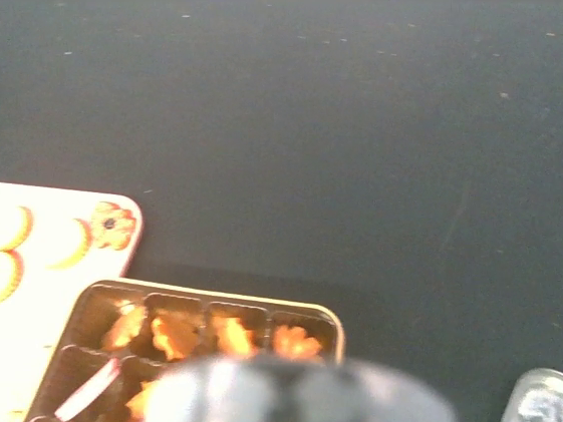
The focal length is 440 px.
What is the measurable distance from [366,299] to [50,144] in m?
0.355

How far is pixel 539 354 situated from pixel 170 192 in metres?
0.314

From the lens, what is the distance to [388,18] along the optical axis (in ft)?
1.638

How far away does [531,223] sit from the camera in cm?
34.1

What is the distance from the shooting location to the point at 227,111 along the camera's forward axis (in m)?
0.444

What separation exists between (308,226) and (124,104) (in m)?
0.255

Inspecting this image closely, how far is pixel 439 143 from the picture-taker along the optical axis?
1.288ft

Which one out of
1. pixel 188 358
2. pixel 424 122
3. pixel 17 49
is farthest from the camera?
pixel 17 49

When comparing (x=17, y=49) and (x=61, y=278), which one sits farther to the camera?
(x=17, y=49)

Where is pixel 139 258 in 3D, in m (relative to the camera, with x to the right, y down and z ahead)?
(-0.118, 0.039, 0.361)

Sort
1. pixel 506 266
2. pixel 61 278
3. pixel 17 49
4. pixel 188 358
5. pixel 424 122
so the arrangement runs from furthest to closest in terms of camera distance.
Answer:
1. pixel 17 49
2. pixel 424 122
3. pixel 61 278
4. pixel 506 266
5. pixel 188 358

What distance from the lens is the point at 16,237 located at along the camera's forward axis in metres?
0.373

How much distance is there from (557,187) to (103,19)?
55.6cm

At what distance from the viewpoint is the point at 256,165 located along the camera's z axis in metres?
0.401

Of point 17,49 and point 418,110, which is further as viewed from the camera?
point 17,49

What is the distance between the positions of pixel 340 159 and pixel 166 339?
0.714ft

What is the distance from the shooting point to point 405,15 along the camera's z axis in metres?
0.499

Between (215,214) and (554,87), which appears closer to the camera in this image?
(215,214)

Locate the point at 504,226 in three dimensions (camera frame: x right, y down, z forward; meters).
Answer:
(0.175, 0.012, 0.342)

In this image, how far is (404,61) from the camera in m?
0.456

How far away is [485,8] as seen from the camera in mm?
491

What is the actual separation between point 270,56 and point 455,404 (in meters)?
0.382

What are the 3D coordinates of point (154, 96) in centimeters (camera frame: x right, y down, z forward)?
(-13.9, -12.4, 47.0)
